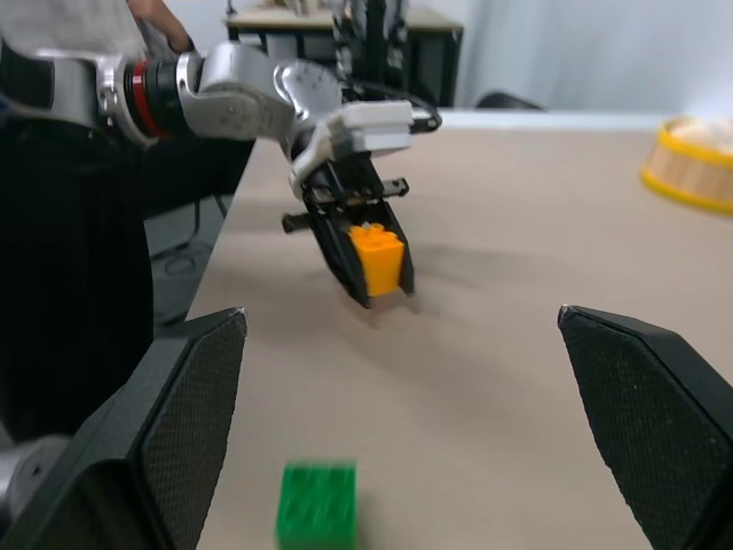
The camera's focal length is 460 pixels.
Measure how far the orange-yellow cube at (x=378, y=258) and the green cube at (x=315, y=519) are from each other.
16.7 cm

Give your best guess for how wide the orange-yellow cube at (x=378, y=258) is.
2.9 cm

Given the orange-yellow cube at (x=378, y=258) and the green cube at (x=315, y=519), return the one farther from the camera.
the orange-yellow cube

